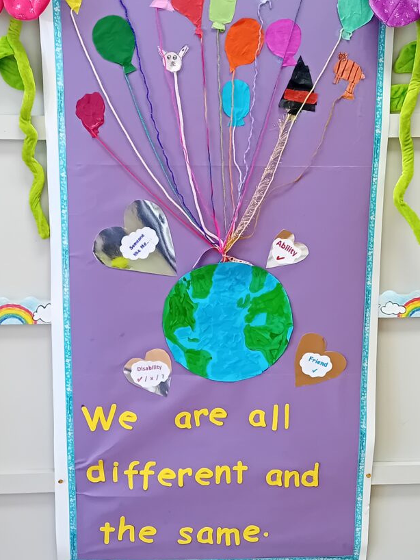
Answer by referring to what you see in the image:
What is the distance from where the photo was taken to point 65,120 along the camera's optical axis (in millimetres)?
1099

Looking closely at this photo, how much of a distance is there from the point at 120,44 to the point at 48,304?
1.66 feet

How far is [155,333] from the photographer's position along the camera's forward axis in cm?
118

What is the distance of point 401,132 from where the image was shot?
43.4 inches

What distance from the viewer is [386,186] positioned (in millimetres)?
1165

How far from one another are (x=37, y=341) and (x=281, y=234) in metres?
0.53

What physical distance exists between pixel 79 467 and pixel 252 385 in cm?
39

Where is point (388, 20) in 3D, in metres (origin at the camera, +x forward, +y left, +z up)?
(1.02, -0.31, 0.46)

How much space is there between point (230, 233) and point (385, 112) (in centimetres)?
37

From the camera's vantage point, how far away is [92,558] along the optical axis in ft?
4.15

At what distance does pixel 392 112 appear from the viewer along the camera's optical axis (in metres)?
1.12

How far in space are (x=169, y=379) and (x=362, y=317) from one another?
0.40m

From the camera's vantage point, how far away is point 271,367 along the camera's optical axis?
1.19 meters

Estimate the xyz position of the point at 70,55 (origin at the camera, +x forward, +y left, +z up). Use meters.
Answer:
(1.08, 0.25, 0.41)

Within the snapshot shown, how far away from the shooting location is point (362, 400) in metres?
1.21

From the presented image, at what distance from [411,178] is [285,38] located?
36 centimetres

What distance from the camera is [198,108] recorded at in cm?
110

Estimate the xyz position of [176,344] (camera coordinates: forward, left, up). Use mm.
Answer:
(1178, 65, -127)
